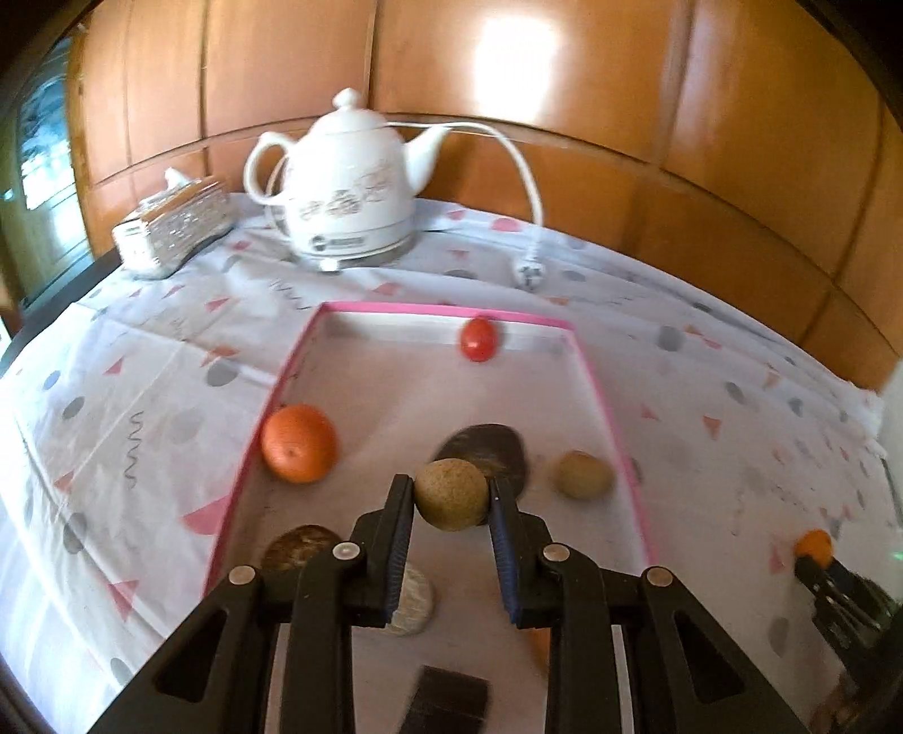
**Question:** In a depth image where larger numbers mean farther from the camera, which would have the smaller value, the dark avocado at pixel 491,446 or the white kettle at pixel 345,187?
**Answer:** the dark avocado

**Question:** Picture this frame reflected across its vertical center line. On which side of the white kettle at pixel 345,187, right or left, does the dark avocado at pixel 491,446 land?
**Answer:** left

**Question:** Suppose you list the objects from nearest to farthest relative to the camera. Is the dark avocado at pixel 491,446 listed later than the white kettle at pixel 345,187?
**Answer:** no

